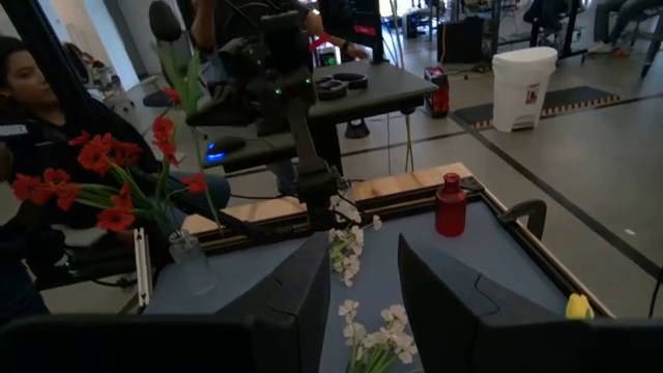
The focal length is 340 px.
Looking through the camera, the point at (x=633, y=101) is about 3.04m away.
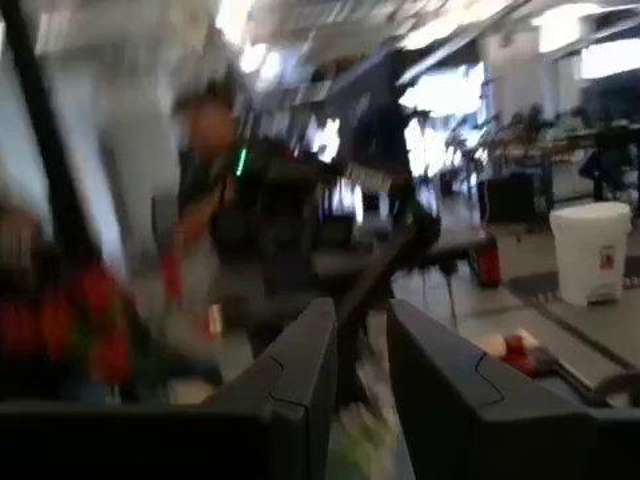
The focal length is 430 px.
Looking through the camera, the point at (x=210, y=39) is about 4.34m away.
